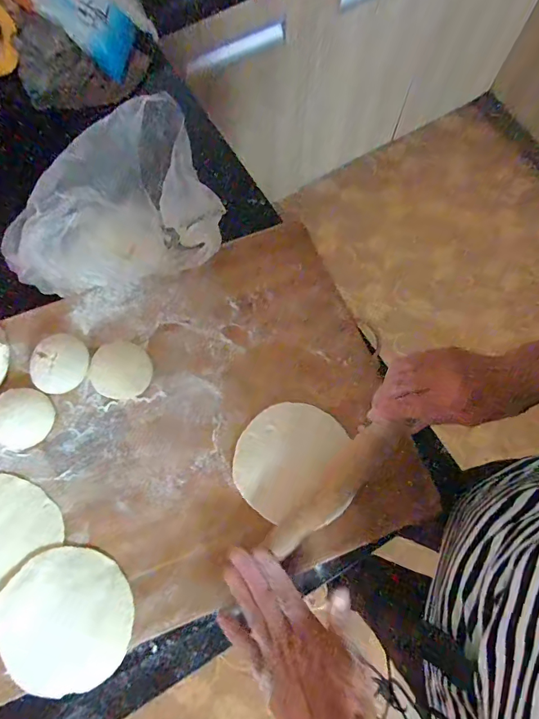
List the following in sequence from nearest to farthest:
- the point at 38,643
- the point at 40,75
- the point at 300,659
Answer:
the point at 300,659, the point at 38,643, the point at 40,75

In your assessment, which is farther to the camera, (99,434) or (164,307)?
(164,307)

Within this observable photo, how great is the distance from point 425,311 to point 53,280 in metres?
0.431

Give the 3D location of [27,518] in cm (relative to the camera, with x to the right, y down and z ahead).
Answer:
(-26.0, 17.1, 41.8)

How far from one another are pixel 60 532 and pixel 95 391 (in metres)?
0.155

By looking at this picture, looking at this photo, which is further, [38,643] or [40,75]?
[40,75]

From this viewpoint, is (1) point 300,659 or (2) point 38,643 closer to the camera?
(1) point 300,659

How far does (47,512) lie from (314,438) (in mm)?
301

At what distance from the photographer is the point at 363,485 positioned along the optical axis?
1.378 feet

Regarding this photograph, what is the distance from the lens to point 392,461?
42.3 centimetres

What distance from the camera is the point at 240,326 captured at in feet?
1.591

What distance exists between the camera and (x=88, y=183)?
0.413 metres

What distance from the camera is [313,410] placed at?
44.7 centimetres

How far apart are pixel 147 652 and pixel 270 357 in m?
0.338

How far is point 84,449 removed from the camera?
1.445ft

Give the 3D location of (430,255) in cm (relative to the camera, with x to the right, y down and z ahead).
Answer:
(17.5, -11.3, 43.3)

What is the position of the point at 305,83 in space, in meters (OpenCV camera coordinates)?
(0.090, -0.678, 0.995)

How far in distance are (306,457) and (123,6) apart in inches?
28.51

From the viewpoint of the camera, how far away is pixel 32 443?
442 mm

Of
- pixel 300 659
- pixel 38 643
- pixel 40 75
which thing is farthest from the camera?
pixel 40 75

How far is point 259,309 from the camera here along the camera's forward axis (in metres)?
0.492

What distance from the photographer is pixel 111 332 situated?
1.591 feet

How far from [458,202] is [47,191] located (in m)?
0.429
